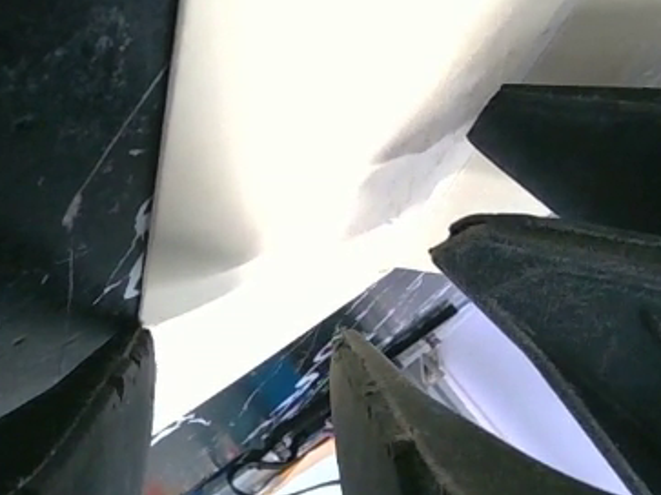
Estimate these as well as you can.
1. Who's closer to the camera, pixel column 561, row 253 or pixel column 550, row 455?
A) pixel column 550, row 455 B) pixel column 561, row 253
B)
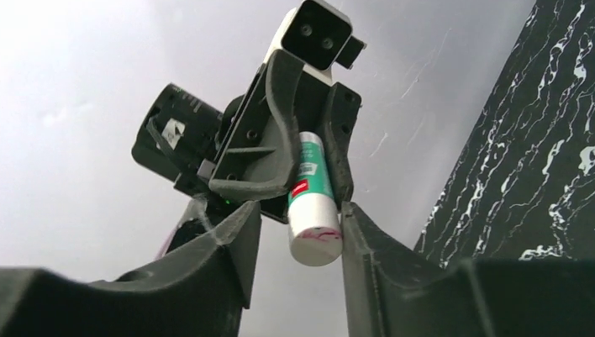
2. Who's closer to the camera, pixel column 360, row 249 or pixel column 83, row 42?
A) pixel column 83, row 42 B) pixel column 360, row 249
B)
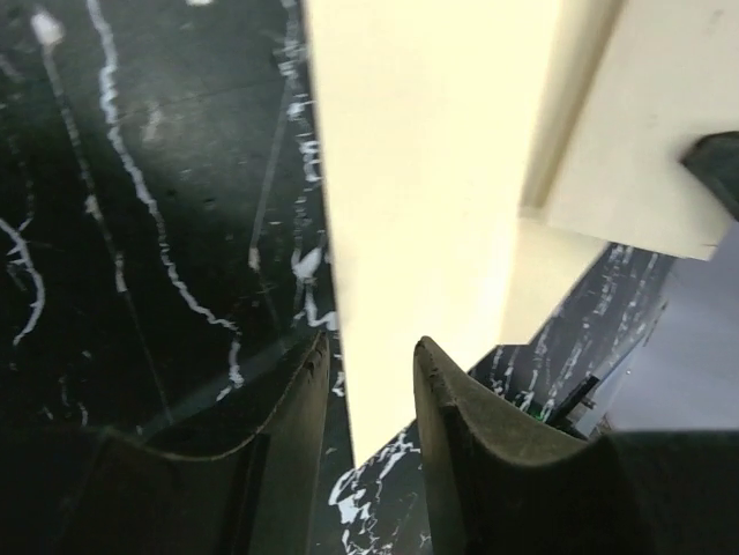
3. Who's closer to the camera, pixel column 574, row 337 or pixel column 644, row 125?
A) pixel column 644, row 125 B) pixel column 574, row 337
A)
